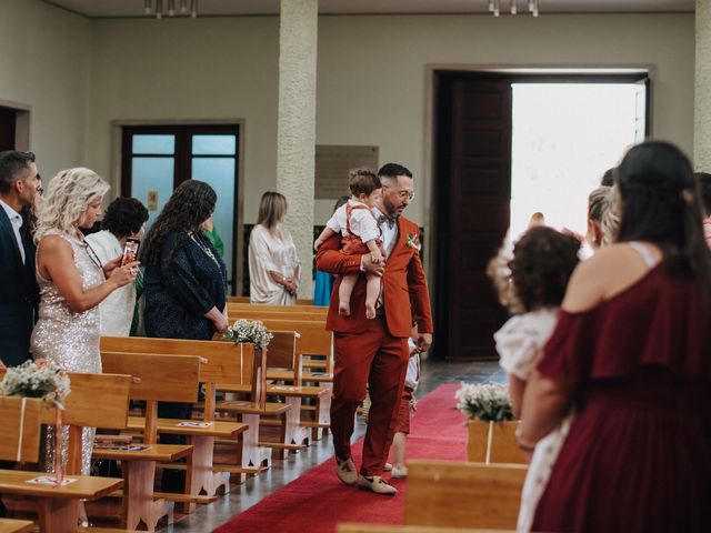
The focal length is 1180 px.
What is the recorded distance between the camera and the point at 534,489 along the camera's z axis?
2.63 meters

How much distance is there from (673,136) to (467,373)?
12.4 feet

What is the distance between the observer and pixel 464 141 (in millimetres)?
14328

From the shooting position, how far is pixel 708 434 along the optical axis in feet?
7.86

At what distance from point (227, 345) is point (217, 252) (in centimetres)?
55

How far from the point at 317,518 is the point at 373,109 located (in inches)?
362

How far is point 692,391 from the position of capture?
7.85ft

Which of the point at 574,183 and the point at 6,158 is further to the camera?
the point at 574,183

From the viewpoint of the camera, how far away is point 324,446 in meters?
8.10

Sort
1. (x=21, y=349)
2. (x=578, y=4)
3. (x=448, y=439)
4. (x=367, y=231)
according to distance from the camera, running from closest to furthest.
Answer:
(x=21, y=349)
(x=367, y=231)
(x=448, y=439)
(x=578, y=4)

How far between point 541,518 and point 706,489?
1.12 ft

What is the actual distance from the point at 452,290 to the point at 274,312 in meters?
5.58

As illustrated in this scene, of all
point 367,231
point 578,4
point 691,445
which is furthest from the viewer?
point 578,4

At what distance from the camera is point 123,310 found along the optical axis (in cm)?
712

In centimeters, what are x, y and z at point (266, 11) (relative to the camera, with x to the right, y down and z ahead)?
(-109, -312, 1445)

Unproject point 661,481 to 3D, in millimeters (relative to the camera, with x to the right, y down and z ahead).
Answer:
(602, 423, 2322)

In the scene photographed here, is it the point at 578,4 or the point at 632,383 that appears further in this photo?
the point at 578,4

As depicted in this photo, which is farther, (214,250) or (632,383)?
(214,250)

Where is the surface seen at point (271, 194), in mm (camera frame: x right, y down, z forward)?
(-709, -606, 9977)

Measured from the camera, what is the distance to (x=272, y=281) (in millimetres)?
10367

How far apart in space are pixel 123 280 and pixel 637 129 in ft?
32.2

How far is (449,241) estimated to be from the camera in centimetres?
1453

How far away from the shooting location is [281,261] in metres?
10.3
